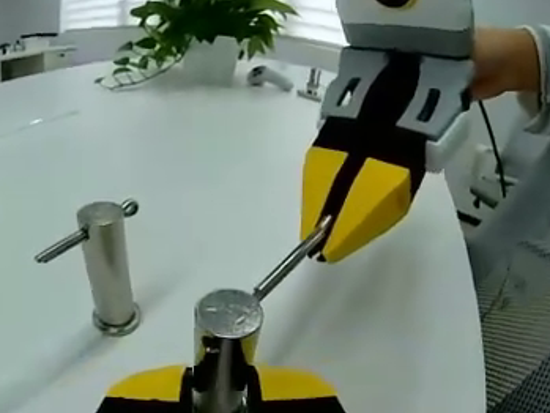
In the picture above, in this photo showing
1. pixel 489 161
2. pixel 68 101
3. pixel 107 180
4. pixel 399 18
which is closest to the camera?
pixel 399 18

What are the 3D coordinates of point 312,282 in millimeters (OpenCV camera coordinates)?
(25, 48, 208)

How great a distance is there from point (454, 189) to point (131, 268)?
2515 mm

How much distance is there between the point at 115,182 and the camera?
276 millimetres

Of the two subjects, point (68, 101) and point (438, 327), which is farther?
point (68, 101)

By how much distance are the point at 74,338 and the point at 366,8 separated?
0.226 meters

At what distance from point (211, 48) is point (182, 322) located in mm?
716

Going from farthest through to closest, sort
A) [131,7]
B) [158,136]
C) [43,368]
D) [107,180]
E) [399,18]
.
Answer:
1. [131,7]
2. [158,136]
3. [107,180]
4. [399,18]
5. [43,368]

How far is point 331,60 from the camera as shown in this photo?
223.2 cm

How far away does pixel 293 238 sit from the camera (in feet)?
0.812

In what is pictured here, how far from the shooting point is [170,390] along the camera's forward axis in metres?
0.082

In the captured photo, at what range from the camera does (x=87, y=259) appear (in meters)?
0.121

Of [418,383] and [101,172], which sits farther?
[101,172]

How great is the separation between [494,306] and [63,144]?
18.74 inches

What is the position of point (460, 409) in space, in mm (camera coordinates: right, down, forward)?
(106, 103, 135)

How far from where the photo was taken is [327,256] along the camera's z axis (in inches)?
5.12

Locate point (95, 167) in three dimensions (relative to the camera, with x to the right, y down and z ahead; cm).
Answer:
(-17.5, -4.0, 29.5)

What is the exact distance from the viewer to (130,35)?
2821 mm

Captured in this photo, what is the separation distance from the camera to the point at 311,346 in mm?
163

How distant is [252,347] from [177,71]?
0.949 m

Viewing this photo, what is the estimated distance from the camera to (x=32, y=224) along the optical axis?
0.655ft

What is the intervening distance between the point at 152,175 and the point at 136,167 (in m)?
0.025

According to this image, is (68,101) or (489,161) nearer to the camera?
(68,101)
